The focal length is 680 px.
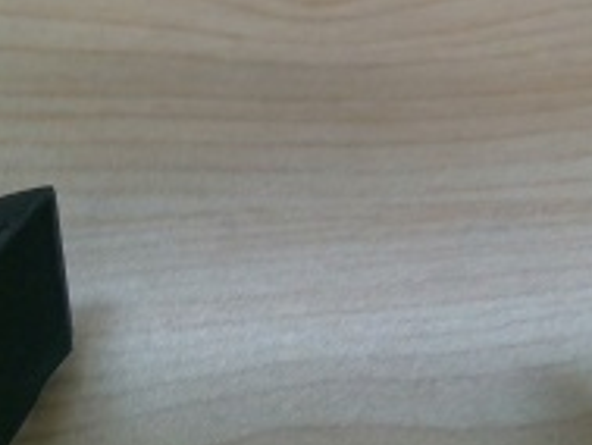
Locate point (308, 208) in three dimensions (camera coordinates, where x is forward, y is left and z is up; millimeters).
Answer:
(119, -2, 3)

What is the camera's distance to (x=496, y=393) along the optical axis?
0.349 ft

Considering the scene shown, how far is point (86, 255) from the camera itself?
4.41 inches

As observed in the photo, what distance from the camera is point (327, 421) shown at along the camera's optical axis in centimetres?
10.3

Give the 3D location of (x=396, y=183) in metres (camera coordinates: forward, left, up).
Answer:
(0.122, -0.018, 0.007)

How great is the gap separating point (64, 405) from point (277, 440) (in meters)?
0.03

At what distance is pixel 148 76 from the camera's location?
0.423 ft

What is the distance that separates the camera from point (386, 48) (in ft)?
0.45

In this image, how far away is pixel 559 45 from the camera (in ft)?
0.46

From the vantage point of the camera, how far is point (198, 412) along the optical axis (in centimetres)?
10.2

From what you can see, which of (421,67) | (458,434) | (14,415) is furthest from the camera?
(421,67)

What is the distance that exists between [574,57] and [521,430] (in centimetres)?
8.0

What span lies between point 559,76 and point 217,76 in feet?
0.23

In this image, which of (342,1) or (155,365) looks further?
(342,1)

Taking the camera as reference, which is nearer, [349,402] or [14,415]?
[14,415]

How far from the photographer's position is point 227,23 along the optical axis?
0.447 feet

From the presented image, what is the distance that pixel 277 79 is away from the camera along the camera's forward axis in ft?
0.43

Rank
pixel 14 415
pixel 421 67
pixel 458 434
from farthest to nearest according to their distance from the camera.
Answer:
pixel 421 67
pixel 458 434
pixel 14 415

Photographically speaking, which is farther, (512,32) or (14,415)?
(512,32)

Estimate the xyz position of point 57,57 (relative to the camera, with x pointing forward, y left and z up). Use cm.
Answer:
(12.9, 4.5, 3.1)

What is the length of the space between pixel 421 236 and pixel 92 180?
0.06 metres

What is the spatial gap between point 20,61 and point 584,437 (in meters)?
0.12

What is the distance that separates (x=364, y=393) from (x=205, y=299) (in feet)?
0.10
